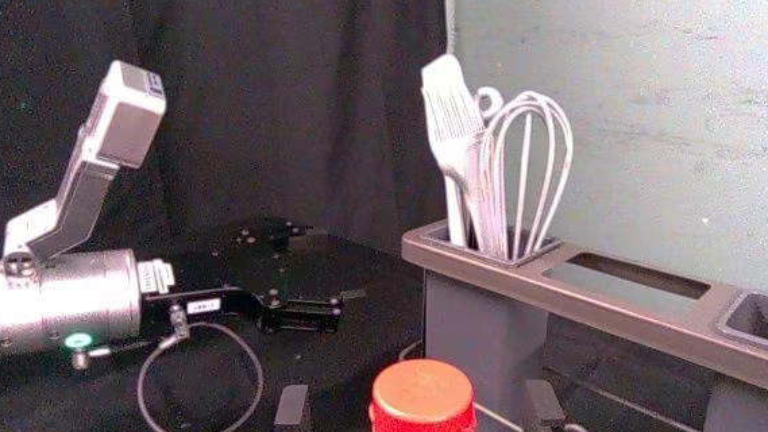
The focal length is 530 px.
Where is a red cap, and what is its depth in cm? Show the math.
Position in the image: (421, 409)
Edge pixels: (373, 423), (475, 423)
Span in pixels = 475 - 373 = 102 px
Physical span: about 2.9 cm
Distance from the camera = focal length * physical span / span in pixels = 530 * 2.9 / 102 = 15.1 cm
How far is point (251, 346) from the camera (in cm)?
49.6
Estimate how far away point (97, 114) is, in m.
0.271
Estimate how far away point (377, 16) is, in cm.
85.9
